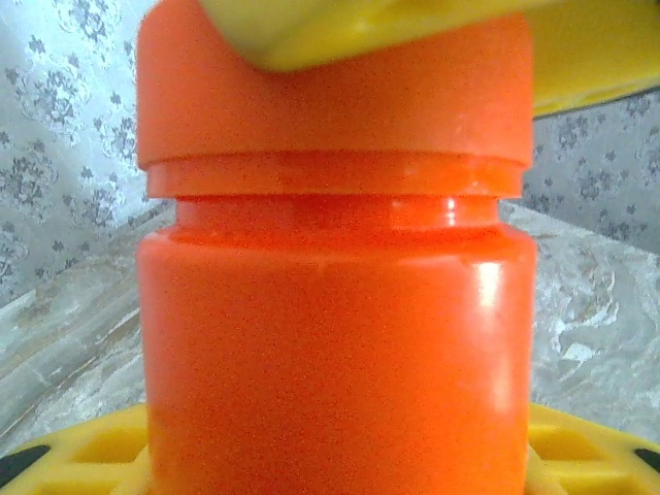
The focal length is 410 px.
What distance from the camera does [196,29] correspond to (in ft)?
0.14

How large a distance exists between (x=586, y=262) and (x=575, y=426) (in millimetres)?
517

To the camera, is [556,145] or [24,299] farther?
[556,145]

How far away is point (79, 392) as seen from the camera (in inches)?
13.26

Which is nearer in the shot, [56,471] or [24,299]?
[56,471]

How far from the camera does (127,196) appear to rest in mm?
497

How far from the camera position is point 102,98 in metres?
0.42

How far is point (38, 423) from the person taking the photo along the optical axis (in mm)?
316

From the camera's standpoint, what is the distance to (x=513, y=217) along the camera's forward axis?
1.864ft

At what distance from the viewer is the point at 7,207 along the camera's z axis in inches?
15.23

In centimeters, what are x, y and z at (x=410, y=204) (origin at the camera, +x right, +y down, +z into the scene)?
(0.9, -0.5, 4.8)

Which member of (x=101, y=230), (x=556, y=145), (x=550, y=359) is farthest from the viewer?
(x=556, y=145)

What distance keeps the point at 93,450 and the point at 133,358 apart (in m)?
0.34

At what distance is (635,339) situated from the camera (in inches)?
16.42

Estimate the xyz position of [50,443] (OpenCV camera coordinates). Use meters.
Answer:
(-0.045, 0.031, 0.063)

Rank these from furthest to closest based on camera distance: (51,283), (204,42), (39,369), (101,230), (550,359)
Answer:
(101,230)
(51,283)
(550,359)
(39,369)
(204,42)

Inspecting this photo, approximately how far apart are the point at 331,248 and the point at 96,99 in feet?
1.56

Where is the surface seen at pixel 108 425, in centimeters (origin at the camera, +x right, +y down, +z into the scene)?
(-3.9, 3.0, 6.9)

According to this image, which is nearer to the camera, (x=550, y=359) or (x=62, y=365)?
(x=62, y=365)

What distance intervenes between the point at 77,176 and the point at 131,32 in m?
0.16

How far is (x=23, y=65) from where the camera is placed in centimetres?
35.5

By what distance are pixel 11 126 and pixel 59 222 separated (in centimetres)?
10.9

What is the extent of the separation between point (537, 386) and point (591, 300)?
15.2 centimetres
